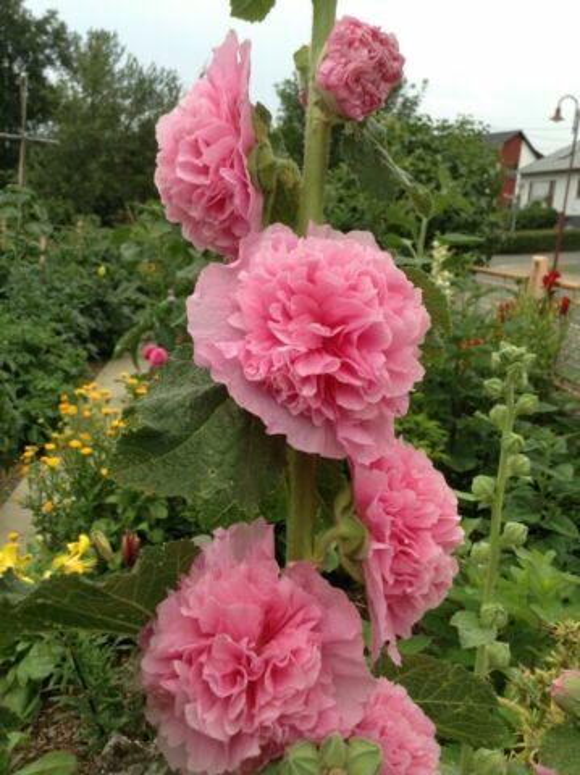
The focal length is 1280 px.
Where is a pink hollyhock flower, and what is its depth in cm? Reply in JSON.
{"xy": [314, 338], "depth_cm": 54.3}
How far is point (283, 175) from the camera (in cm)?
56.6
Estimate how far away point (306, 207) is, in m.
0.57
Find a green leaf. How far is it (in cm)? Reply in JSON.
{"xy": [199, 448], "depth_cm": 55.1}
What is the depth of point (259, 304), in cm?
54.5
